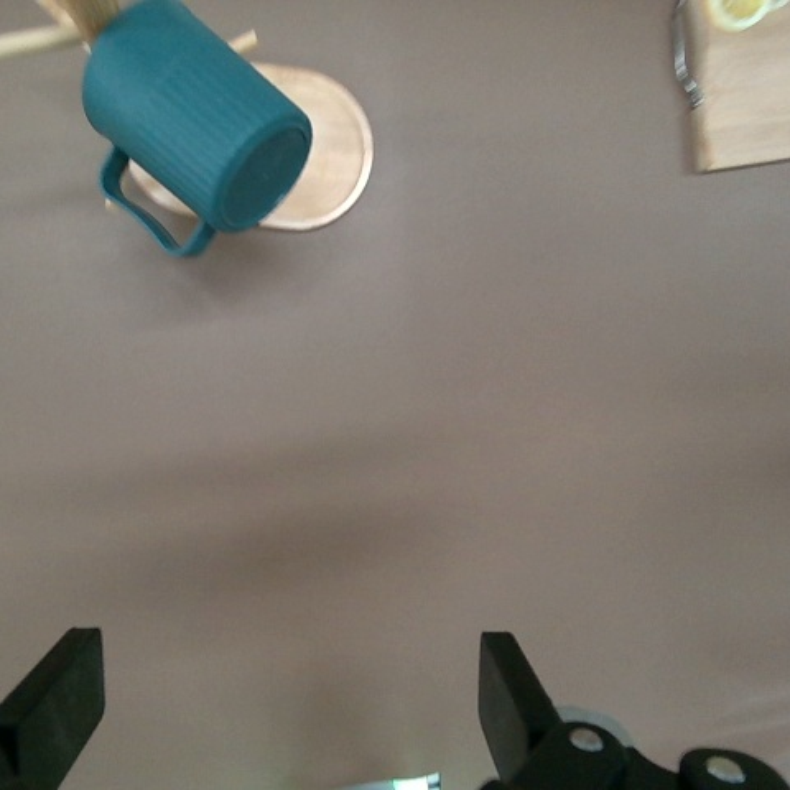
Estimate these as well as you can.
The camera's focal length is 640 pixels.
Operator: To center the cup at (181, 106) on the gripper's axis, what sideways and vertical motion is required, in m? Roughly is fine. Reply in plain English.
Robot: 0.06 metres to the left and 0.19 metres up to line up with the cup at (181, 106).
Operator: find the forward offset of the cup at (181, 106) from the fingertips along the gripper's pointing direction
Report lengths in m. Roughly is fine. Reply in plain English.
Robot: Estimated 0.16 metres.
